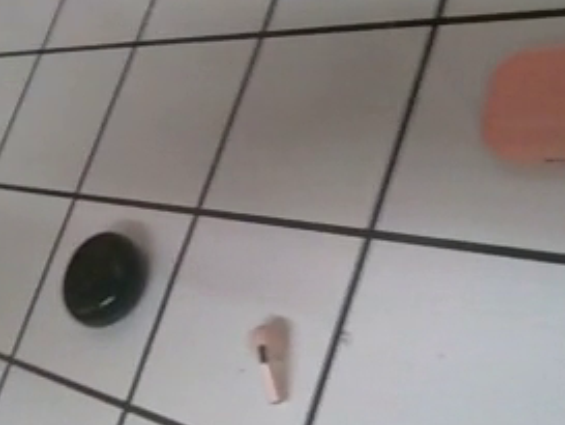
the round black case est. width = 4.7 cm
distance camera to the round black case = 40.6 cm
